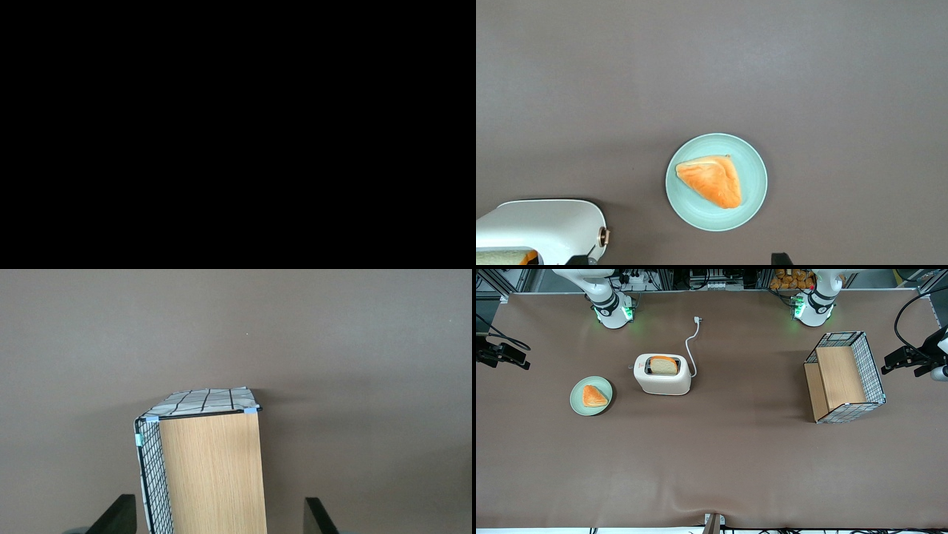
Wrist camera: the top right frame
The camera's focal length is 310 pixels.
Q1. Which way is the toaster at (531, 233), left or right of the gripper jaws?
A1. left

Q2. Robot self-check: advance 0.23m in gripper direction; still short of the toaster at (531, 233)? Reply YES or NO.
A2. YES

